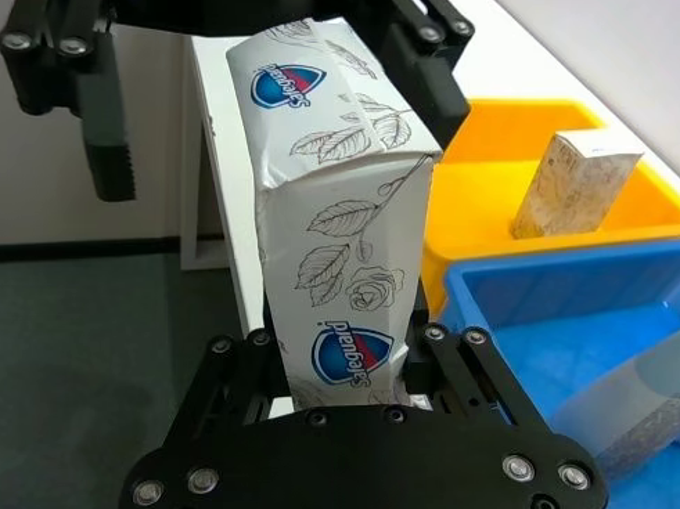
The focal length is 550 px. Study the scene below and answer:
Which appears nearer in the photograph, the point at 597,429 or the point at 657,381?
the point at 657,381

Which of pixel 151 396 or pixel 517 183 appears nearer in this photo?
pixel 517 183

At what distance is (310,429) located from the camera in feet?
0.397

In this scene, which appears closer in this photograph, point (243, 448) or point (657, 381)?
point (243, 448)

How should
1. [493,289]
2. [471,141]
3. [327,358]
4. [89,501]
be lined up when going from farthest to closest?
[89,501] → [471,141] → [493,289] → [327,358]

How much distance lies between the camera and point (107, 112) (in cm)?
11.0

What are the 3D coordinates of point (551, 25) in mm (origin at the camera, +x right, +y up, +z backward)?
(305, 331, -776)

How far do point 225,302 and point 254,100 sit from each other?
3.620 feet

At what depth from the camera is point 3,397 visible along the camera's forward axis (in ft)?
3.285

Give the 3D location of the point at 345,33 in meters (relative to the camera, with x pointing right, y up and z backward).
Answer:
(0.001, 0.057, -0.139)

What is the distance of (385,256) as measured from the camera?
12.3cm

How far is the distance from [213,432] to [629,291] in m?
0.401

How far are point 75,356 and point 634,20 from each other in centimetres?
109.2

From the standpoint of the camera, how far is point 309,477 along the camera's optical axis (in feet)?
0.367

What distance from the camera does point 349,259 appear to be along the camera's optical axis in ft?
0.398

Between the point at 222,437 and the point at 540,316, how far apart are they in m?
0.354

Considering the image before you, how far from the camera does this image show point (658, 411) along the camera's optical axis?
25.3cm

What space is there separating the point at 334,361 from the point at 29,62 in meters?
0.098

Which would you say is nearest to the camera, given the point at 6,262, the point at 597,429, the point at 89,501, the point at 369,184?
the point at 369,184

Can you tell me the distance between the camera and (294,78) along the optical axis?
12.5cm

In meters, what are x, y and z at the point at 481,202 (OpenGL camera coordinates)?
(0.138, 0.051, -0.537)

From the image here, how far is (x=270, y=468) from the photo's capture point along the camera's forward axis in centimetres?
11.5

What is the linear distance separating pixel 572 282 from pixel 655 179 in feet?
0.520
